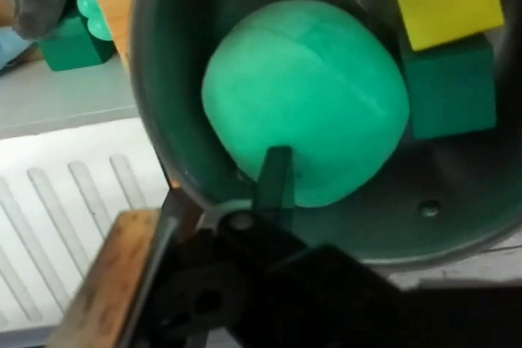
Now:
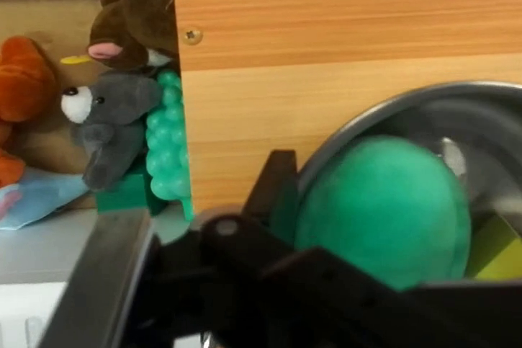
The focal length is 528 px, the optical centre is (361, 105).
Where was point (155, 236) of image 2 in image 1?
on the gripper
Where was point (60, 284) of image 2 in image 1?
[8, 141]
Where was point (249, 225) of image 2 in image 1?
on the gripper
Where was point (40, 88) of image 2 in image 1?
out of view
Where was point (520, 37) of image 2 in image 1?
out of view
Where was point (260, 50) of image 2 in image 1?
out of view
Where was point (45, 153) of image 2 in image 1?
out of view
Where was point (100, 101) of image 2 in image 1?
out of view
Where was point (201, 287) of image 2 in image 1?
on the gripper
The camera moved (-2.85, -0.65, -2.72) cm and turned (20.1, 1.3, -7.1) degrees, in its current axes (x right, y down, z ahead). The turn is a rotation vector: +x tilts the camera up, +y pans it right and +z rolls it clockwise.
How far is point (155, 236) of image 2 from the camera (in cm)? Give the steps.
In image 1: it moves with the camera, so can't triangulate
Depth ≈ 10.8 cm
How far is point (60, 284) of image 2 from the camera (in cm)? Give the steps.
In image 1: (8, 141)
Lens distortion: small
With the camera's turn undone = (8, 141) rotated by (-20.1, -1.3, 7.1) degrees = (-52, 290)
Shift in x = -52 − 60 = -112 px
Pixels from centre = -52 − 361 = -413 px
Depth = (focal length × move right − pixels from centre × move ahead) / shift = (528 × (-2.85) − (-413) × (-2.72)) / (-112) = (-1504.8 − 1123.36) / (-112) = -2628.16 / (-112) = 23.5 cm
